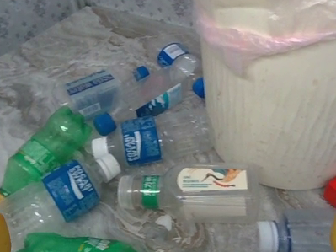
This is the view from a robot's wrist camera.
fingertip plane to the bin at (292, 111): 21.8 centimeters
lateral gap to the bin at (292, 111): right: 12.3 centimeters
